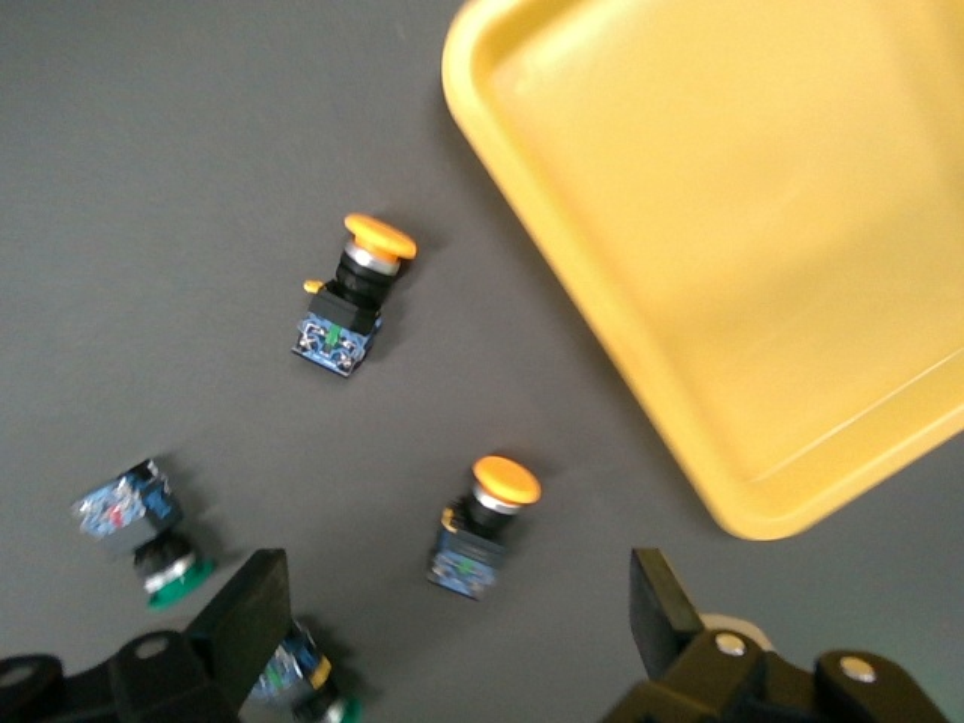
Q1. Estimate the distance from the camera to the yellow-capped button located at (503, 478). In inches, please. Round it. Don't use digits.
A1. Thirteen inches

